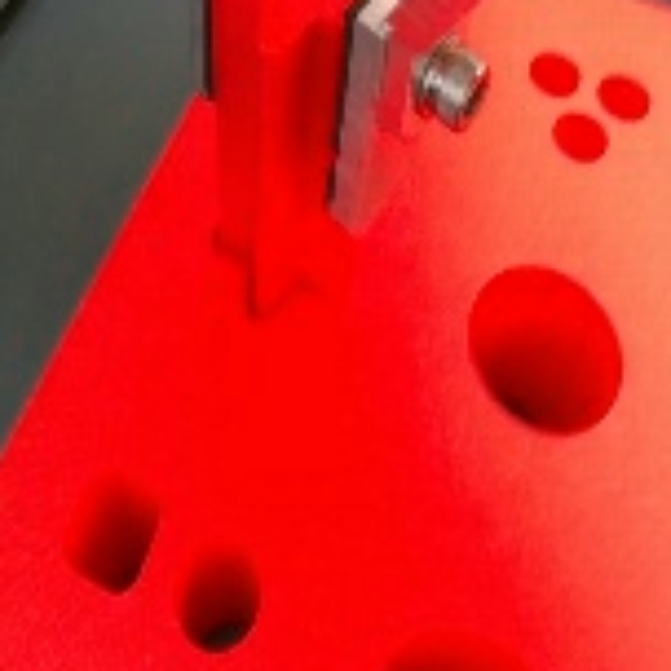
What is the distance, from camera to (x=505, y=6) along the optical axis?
0.226m

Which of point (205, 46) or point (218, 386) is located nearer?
point (205, 46)

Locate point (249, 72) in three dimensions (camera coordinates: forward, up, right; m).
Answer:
(0.129, 0.038, -0.016)

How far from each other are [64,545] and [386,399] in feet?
0.247

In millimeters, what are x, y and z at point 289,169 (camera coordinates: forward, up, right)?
(141, 26, -10)

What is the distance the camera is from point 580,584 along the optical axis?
0.491 feet

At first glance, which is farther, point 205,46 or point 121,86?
point 121,86

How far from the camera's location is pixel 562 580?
150 millimetres

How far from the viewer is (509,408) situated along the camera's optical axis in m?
0.211

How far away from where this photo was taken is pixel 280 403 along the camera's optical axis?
162 mm

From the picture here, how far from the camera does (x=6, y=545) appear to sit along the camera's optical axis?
0.469ft

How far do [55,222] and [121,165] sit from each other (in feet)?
0.099

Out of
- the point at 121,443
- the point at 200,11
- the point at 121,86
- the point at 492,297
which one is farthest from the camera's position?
the point at 121,86

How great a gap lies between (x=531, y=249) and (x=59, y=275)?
6.03 inches

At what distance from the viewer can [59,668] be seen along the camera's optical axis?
0.134 m

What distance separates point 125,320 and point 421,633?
0.284ft

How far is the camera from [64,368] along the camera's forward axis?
16.1 centimetres

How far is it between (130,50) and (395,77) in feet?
0.656

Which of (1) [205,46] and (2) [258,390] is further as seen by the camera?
(2) [258,390]

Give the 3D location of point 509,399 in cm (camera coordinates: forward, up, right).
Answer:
(20.9, -1.3, 5.0)

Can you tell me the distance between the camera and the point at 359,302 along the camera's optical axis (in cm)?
17.5

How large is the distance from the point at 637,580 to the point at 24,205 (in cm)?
21.2

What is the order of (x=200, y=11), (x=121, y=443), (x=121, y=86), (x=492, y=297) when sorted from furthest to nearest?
1. (x=121, y=86)
2. (x=492, y=297)
3. (x=121, y=443)
4. (x=200, y=11)
